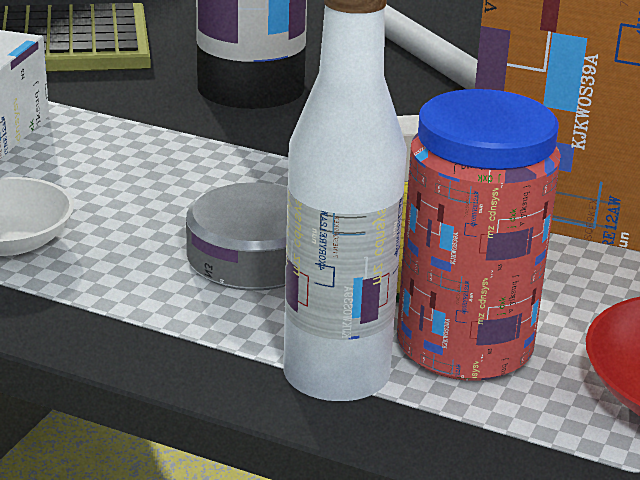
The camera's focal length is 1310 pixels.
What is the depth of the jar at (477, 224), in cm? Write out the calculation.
True size ≈ 15.9 cm
Edges: (462, 379), (491, 90)
Size in the image = √((491 − 462)² + (379 − 90)²) = 290 px
Distance = focal length × true size / size in the image = 1310 × 15.9 / 290 = 71.8 cm
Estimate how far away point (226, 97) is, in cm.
104.3
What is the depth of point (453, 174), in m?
0.668
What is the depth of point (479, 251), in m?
0.683
